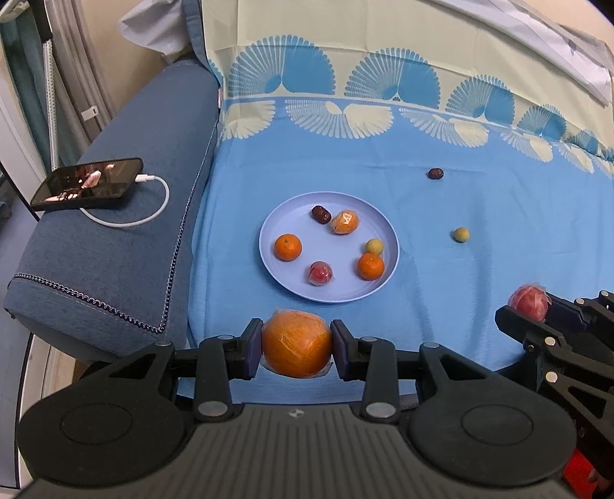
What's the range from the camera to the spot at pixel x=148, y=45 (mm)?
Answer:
about 495 millimetres
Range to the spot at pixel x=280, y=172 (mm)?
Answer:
about 521 millimetres
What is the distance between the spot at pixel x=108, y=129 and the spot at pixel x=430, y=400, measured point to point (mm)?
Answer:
about 528 millimetres
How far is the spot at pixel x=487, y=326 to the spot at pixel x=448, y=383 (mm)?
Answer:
about 353 millimetres
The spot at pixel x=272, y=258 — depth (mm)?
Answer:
about 395 millimetres
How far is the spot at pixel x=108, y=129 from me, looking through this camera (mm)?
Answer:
about 364 millimetres
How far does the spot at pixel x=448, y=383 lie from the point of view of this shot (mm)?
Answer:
about 67 millimetres
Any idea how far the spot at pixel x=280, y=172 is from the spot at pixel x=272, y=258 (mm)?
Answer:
about 203 millimetres
